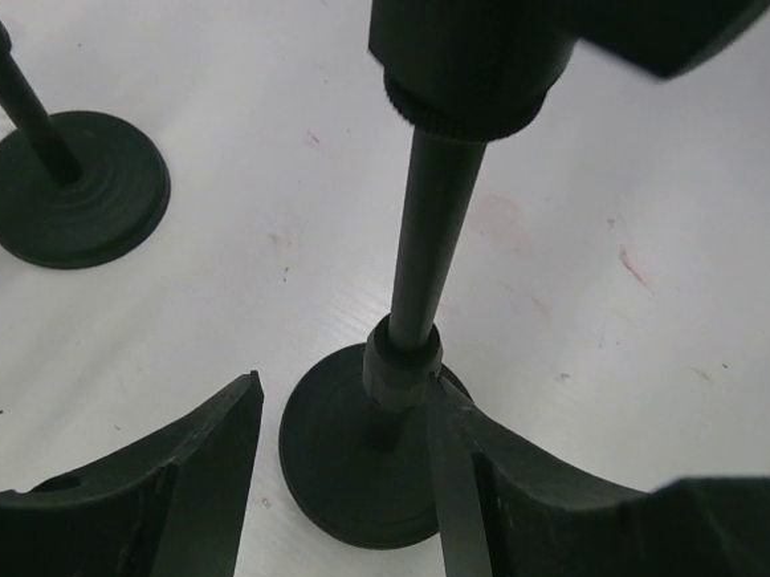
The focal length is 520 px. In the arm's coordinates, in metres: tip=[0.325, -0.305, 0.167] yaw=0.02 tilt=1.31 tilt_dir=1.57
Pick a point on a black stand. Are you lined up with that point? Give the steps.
Black stand: pixel (431, 226)
Where the gripper would land if lowered vertically: (330, 468)
Gap right in the picture ≈ 0.016 m
Gap up in the picture ≈ 0.022 m
Picture right, in the arm's axes = (cos(yaw), sin(yaw)) = (cos(0.02), sin(0.02)) = (1.000, 0.020)
Picture up, in the arm's axes = (-sin(yaw), cos(yaw)) = (-0.020, 1.000)
Move = gap right × picture right + gap up × picture up = 0.016 × (1.000, 0.020) + 0.022 × (-0.020, 1.000) = (0.016, 0.022) m
Target = tip + move = (0.325, -0.305) + (0.016, 0.022) = (0.341, -0.283) m
Length of the move = √(0.016² + 0.022²) = 0.027 m
Lined up (within 0.02 m)? 0.027 ≥ 0.02, so no
